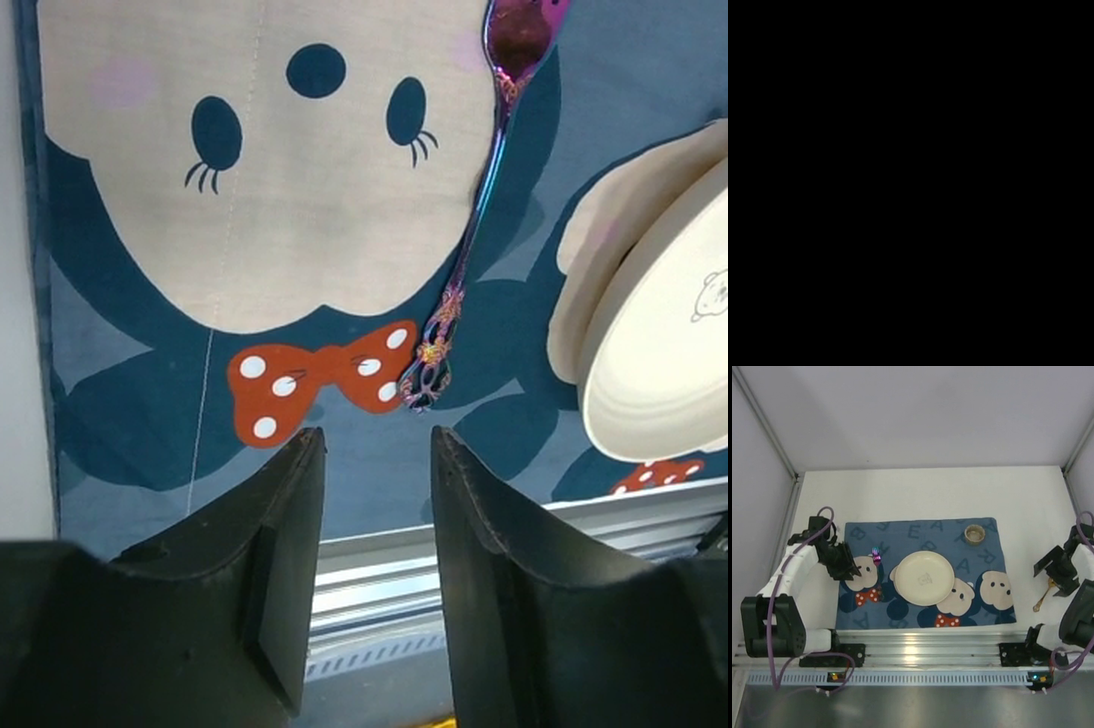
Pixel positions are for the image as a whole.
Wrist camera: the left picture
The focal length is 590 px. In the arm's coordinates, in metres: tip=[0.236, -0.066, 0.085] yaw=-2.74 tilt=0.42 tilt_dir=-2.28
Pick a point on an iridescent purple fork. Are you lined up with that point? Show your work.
Iridescent purple fork: at (464, 255)
Spot straight below the gripper: (299, 300)
Gap right in the image ≈ 0.061 m
Gap up in the image ≈ 0.006 m
Image right, in the arm's axes = (cos(yaw), sin(yaw)) = (cos(-2.74), sin(-2.74)) = (-0.920, -0.391)
Image up, in the arm's axes = (-sin(yaw), cos(yaw)) = (0.391, -0.920)
Move = gap right × image right + gap up × image up = 0.061 × (-0.920, -0.391) + 0.006 × (0.391, -0.920) = (-0.054, -0.029) m
Target = tip + move = (0.236, -0.066) + (-0.054, -0.029) = (0.182, -0.095) m
Distance to move = √((-0.054)² + (-0.029)²) = 0.061 m
Lined up (within 0.02 m)? 0.061 ≥ 0.02, so no
